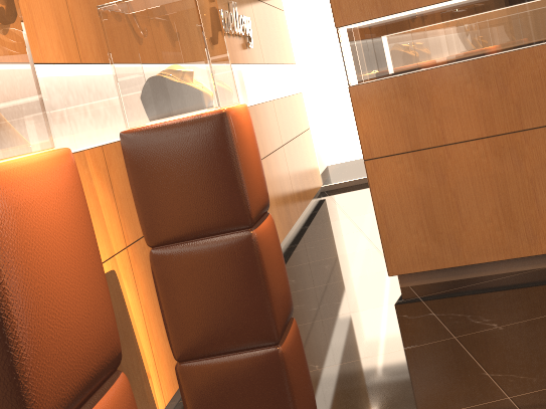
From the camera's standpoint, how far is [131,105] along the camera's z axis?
357 cm

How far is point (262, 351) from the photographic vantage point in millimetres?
3622

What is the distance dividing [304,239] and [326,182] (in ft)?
12.1

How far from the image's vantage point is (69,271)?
5.59 ft

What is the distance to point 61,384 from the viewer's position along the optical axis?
1594mm

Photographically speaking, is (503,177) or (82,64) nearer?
(82,64)

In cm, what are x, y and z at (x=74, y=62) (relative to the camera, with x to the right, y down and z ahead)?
(-93, -67, 422)

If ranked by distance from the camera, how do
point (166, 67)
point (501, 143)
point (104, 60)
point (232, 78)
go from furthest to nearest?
point (501, 143) → point (104, 60) → point (232, 78) → point (166, 67)

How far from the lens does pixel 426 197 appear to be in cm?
601

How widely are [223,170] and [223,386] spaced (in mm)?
886

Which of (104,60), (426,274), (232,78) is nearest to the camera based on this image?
(232,78)

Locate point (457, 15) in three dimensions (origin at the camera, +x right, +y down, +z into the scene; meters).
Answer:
(1.19, -1.22, 5.72)

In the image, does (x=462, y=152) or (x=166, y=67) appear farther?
(x=462, y=152)

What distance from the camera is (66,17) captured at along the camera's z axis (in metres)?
4.23

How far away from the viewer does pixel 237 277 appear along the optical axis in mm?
3573

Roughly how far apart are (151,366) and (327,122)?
8.49 meters

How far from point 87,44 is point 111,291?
1253 mm

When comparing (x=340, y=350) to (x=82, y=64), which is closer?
(x=82, y=64)

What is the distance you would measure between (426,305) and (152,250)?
2.52 m

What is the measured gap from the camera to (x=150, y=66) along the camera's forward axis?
11.6 feet

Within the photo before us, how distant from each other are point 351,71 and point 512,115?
43.6 inches

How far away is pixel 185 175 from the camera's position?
11.6ft

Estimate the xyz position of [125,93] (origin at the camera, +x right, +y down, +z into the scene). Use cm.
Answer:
(-59, -44, 356)
